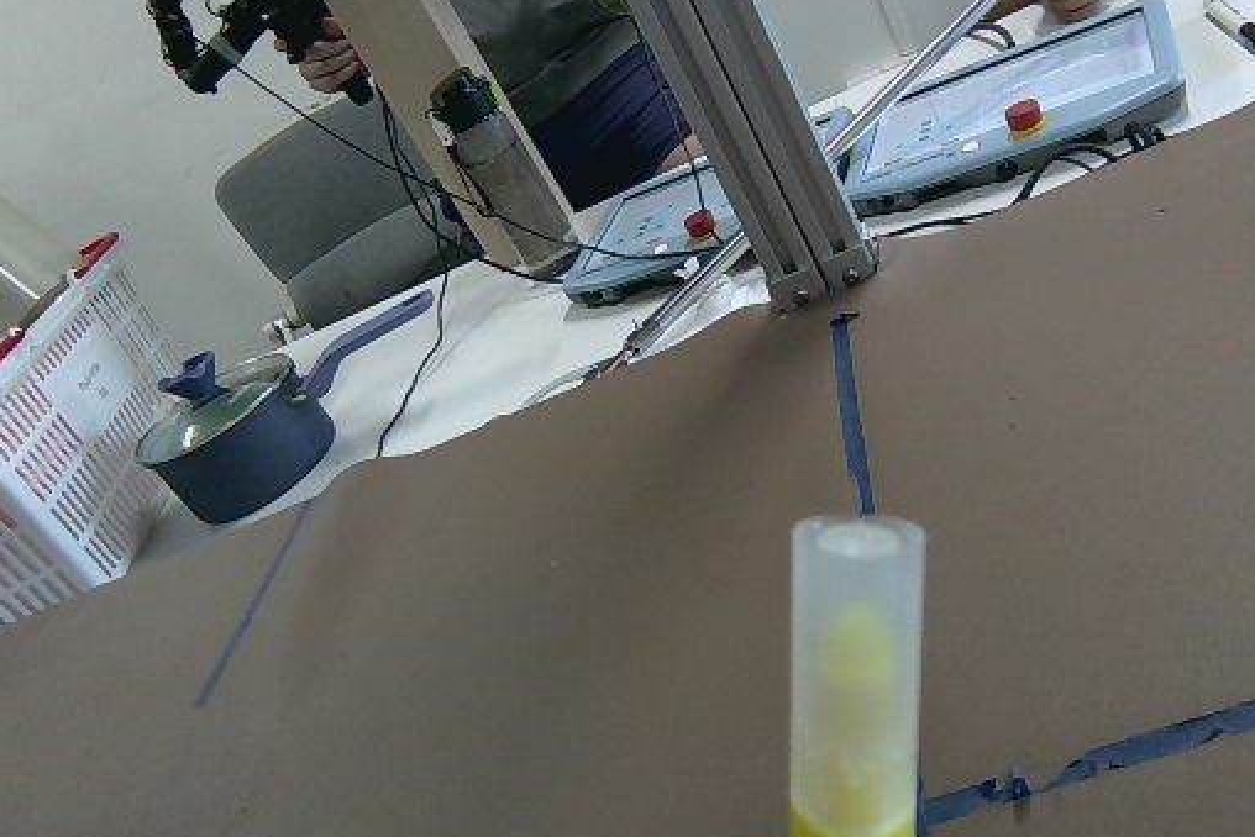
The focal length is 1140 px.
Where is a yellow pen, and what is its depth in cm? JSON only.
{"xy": [856, 564], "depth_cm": 12.5}
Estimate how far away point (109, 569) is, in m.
1.071
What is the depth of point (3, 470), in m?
0.980
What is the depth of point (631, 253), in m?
1.142
